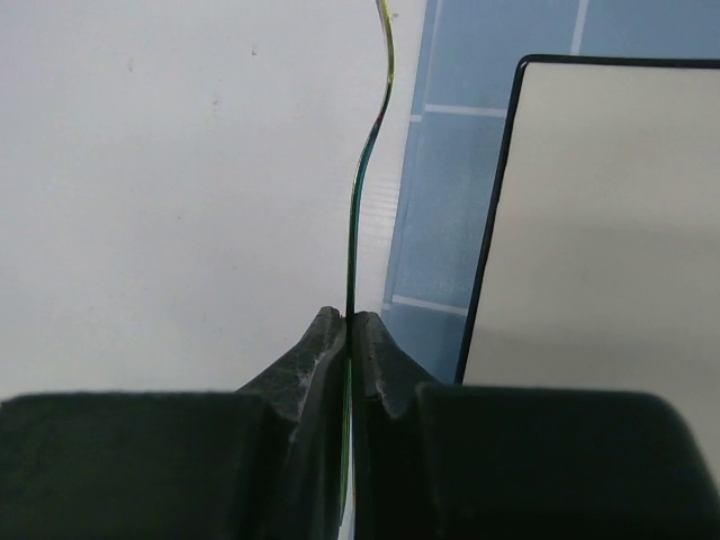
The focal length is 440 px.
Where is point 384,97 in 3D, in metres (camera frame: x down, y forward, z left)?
(-0.075, 0.195, -0.012)

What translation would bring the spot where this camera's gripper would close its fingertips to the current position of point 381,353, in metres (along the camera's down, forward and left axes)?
(0.002, -0.045, -0.008)

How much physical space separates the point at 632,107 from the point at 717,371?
0.289 feet

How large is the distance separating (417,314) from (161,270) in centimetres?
15.4

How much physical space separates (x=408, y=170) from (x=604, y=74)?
79 millimetres

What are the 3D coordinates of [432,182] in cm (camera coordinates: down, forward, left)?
(-3.5, 18.6, -3.2)

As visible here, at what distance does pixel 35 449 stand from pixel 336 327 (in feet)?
0.33

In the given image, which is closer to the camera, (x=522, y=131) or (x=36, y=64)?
(x=522, y=131)

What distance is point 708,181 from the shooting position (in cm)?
13.6

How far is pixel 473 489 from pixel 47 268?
343mm

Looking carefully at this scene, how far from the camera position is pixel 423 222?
0.616 ft

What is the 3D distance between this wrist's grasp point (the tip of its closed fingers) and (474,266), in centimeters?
6.1

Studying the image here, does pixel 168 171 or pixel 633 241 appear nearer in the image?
pixel 633 241

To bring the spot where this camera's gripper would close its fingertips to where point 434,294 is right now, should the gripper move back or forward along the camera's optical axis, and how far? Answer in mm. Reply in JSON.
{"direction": "forward", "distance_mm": 37}

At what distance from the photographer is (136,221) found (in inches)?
10.29

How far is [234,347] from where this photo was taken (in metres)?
0.23

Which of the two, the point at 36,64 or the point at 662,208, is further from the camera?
the point at 36,64

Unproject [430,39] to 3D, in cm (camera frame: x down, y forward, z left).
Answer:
(-9.6, 18.7, -3.1)

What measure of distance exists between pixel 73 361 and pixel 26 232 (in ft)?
0.33

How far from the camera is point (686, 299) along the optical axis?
14.0 cm

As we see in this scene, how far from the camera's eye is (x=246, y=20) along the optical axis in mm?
226

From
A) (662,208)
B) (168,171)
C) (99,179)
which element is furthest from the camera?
(99,179)

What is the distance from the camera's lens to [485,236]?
164 millimetres

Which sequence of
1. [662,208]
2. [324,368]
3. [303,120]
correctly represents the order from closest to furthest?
[324,368] < [662,208] < [303,120]

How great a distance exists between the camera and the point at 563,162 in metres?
0.15

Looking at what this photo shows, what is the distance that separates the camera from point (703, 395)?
13.9 centimetres

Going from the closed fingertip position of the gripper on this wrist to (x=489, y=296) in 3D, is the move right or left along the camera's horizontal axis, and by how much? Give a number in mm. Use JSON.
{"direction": "right", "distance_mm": 52}
